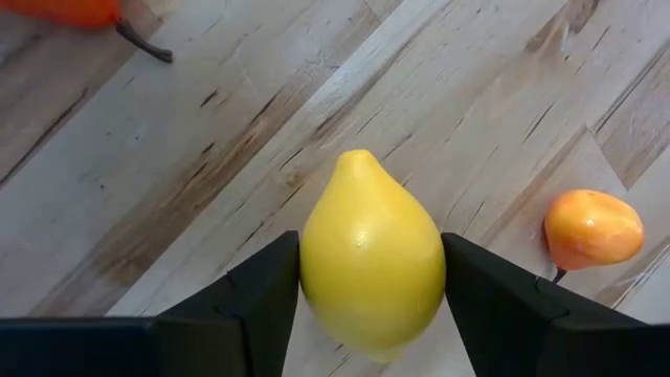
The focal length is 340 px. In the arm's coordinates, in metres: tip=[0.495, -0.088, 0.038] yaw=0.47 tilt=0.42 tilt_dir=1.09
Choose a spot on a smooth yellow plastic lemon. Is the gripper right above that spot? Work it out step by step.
Smooth yellow plastic lemon: pixel (372, 262)
Spot straight below the gripper: (368, 250)
Offset right in the image ≈ -0.010 m
Offset up in the image ≈ 0.005 m (as if seen from straight overhead; perspective puts the point's pixel below the landing spot)
Image right, in the arm's axes = (cos(yaw), sin(yaw)) = (cos(0.47), sin(0.47)) = (0.892, 0.453)
Image up, in the arm's axes = (-sin(yaw), cos(yaw)) = (-0.453, 0.892)
Move = offset right × image right + offset up × image up = -0.010 × (0.892, 0.453) + 0.005 × (-0.453, 0.892) = (-0.011, 0.000) m
New position = tip + move = (0.495, -0.088) + (-0.011, 0.000) = (0.484, -0.088) m
Distance to move = √((-0.011)² + 0.000²) = 0.011 m
Lined up (within 0.02 m)? 0.011 < 0.02, so yes
